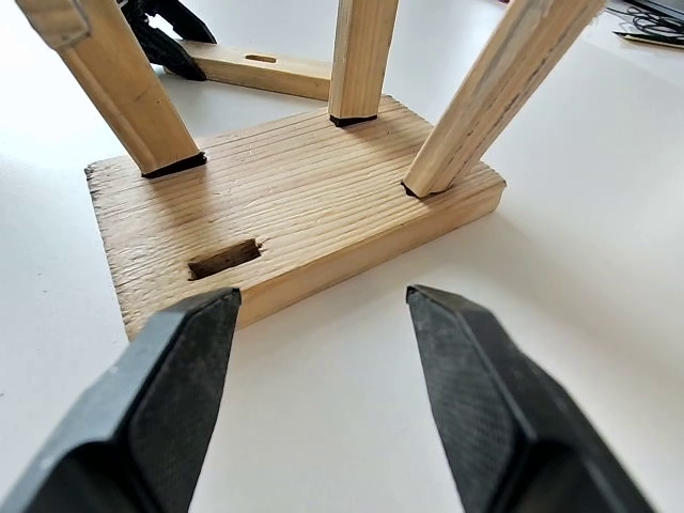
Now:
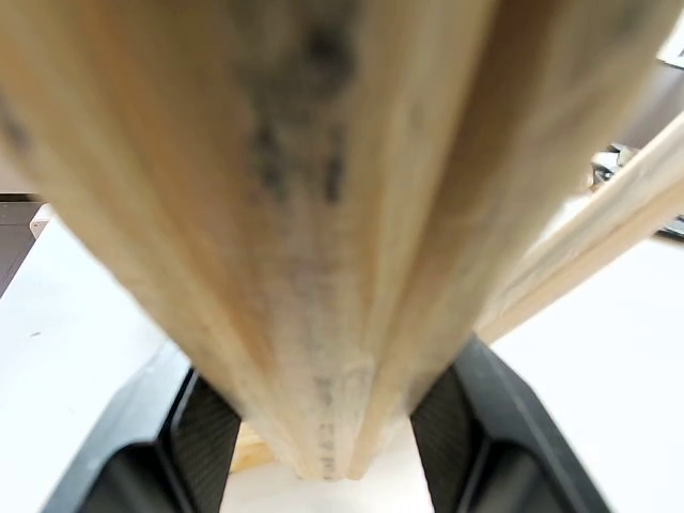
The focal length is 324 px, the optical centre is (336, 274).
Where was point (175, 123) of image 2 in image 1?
out of view
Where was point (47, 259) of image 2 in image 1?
out of view
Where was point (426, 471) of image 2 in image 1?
on the gripper
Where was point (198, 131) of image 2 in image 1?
out of view
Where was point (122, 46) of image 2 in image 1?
out of view
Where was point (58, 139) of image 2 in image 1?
out of view
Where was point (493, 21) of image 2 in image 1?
out of view
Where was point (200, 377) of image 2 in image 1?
on the gripper
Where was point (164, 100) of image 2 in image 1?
out of view
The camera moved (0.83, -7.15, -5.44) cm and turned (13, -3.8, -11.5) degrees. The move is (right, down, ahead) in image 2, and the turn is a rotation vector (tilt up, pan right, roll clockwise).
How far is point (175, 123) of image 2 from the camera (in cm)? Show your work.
Match in image 1: out of view, so can't triangulate
Depth ~ 3.3 cm
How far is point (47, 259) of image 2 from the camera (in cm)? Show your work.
Match in image 1: out of view, so can't triangulate
Depth ~ 31.8 cm
